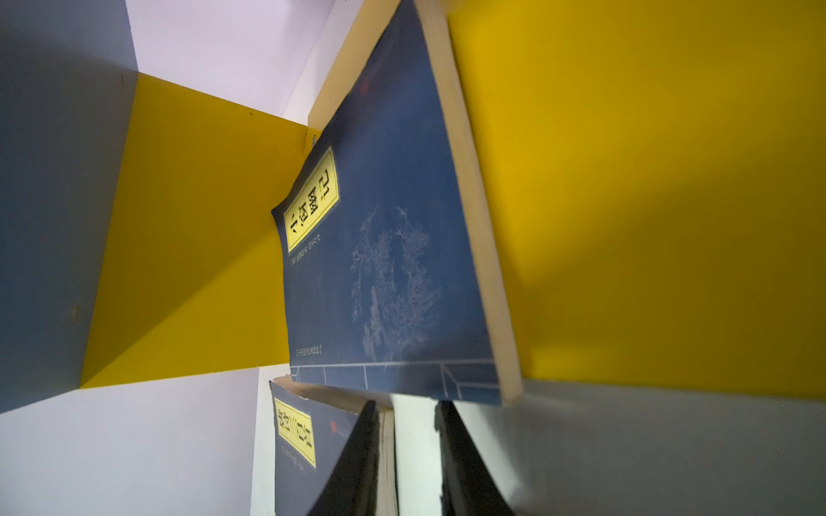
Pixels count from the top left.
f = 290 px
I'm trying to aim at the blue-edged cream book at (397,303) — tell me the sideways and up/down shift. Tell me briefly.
About 0.4 centimeters to the left and 2.4 centimeters up.

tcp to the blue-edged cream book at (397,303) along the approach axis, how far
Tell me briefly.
Something like 2.6 centimeters.

